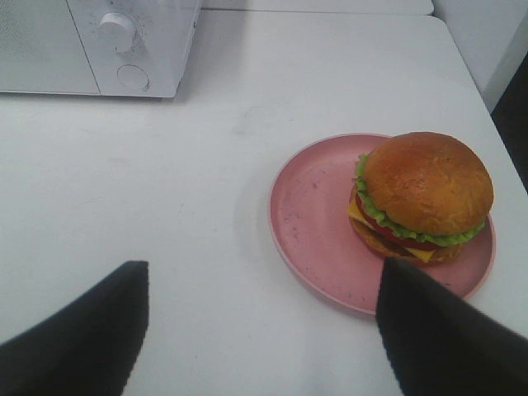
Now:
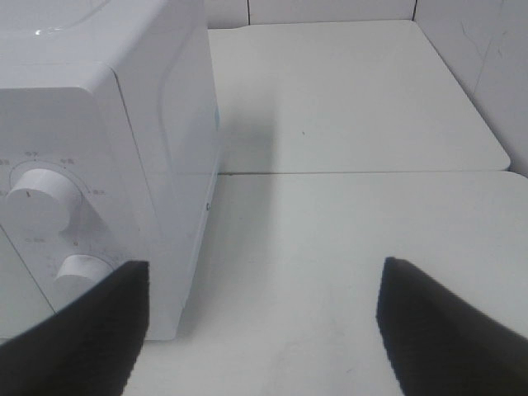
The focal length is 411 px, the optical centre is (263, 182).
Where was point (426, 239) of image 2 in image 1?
[358, 55]
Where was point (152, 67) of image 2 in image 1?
out of view
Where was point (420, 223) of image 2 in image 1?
[356, 46]
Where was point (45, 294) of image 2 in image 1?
[86, 50]
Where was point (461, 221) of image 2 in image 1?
[386, 46]
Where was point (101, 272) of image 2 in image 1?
[129, 25]
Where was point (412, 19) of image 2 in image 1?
out of view
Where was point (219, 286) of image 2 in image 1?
[204, 77]
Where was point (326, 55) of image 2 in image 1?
out of view
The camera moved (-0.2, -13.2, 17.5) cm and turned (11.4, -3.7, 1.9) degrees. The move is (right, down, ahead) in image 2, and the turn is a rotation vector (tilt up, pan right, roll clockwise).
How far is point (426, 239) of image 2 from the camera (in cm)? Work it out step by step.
Match in image 1: (358, 55)
Lens distortion: small
With the camera's turn undone = (358, 55) rotated by (-11.4, 3.7, -1.9) degrees = (379, 136)
Parallax in y = 136 - 239 = -103 px
Pixels from centre = 136 - 182 = -46 px
Depth = (focal length * move down - pixels from centre * move ahead) / parallax = (411 * (-13.2) - (-46) * 17.5) / (-103) = (-5425.2 - (-805)) / (-103) = -4620.2 / (-103) = 44.9 cm
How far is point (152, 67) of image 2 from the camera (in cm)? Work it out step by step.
Match in image 1: out of view, so can't triangulate
Depth ~ 29.7 cm
